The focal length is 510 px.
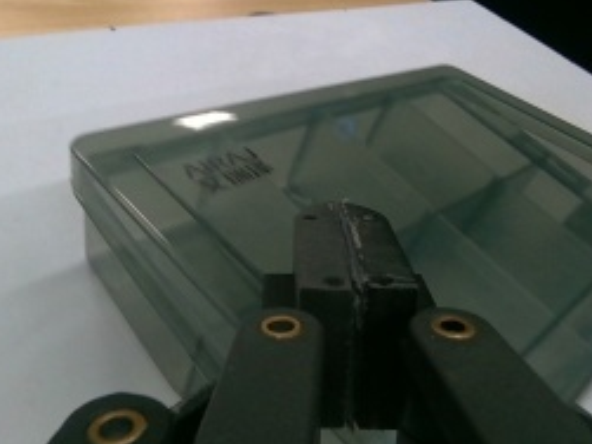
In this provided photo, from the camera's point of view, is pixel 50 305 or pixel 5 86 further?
pixel 5 86

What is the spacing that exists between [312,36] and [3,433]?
1.014ft

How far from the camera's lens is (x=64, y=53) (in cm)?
25.7

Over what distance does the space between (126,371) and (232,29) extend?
0.248m

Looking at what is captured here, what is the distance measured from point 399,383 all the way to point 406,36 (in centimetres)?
38.2

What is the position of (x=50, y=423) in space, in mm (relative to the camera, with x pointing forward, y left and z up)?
(133, 66, -54)

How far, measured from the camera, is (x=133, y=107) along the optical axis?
0.242 m

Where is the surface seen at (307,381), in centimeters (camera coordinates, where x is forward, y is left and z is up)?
(5.9, -0.1, -1.9)

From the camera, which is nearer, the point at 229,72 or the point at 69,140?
the point at 69,140

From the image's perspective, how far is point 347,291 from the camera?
0.253ft

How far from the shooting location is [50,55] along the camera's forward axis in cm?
25.2

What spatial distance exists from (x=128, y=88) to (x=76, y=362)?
15.0cm

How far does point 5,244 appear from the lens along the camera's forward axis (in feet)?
0.552

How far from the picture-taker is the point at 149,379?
0.150m

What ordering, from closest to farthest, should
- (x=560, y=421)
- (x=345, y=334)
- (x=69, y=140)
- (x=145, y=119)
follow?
(x=560, y=421) < (x=345, y=334) < (x=69, y=140) < (x=145, y=119)

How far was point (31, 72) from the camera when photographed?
23.7 centimetres

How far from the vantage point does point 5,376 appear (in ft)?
0.454

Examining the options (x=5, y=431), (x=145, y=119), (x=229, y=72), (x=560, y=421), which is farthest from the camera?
(x=229, y=72)

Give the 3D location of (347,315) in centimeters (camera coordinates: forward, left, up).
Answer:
(7.7, -0.8, -1.4)

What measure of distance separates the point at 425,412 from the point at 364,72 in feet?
0.999

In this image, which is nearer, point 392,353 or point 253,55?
point 392,353

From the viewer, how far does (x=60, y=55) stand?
25.4 centimetres

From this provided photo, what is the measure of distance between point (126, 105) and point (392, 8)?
11.69 inches
